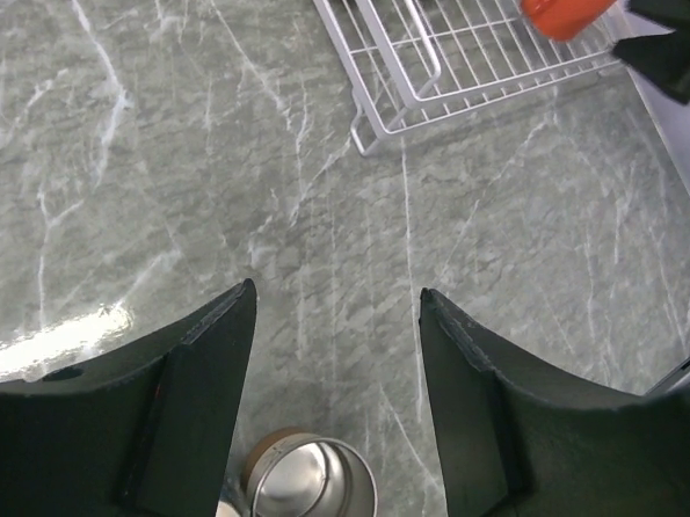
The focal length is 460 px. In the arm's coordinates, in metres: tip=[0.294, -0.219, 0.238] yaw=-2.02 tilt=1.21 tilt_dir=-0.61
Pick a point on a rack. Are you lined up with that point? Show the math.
Rack: pixel (430, 53)
Where the gripper would land if lowered vertically: (239, 342)
Offset right in the image ≈ 0.102 m
Offset up in the image ≈ 0.201 m
Image right, in the arm's axes = (cos(yaw), sin(yaw)) = (cos(-2.02), sin(-2.02)) = (-0.434, -0.901)
Image up, in the arm's axes = (-sin(yaw), cos(yaw)) = (0.901, -0.434)
Move = offset right · image right + offset up · image up = 0.102 · (-0.434, -0.901) + 0.201 · (0.901, -0.434) = (0.137, -0.179) m
Goal = tip + move = (0.294, -0.219) + (0.137, -0.179) = (0.431, -0.398) m
Distance to move = √(0.137² + (-0.179)²) = 0.225 m
Lined up (within 0.02 m)? 0.225 ≥ 0.02, so no
